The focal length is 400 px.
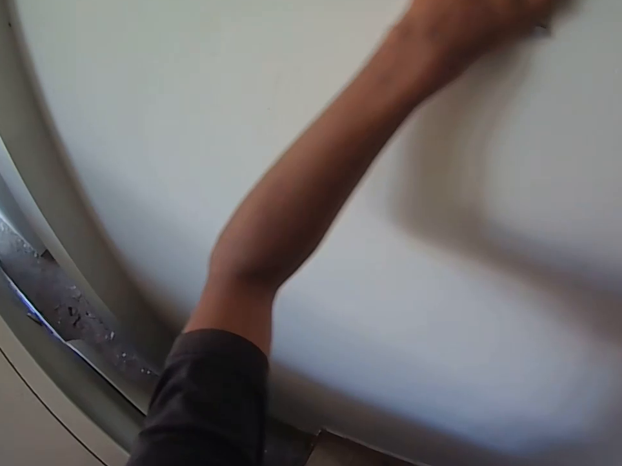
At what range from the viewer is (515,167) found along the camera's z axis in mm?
295

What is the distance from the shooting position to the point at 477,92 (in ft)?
0.886

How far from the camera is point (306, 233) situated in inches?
11.87

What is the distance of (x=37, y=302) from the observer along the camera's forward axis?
94.86 inches

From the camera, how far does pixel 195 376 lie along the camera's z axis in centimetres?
23.7

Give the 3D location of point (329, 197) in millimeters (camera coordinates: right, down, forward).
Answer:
(14, -26, 292)

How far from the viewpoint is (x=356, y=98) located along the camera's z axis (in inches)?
9.93

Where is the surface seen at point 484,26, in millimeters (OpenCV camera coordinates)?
(103, -125, 201)

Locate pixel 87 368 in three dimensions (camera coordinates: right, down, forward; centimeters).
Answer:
(-70.7, 43.0, 105.0)

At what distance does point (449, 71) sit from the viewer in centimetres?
22.5

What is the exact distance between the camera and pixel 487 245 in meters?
0.364

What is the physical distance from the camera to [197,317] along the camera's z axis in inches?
11.30
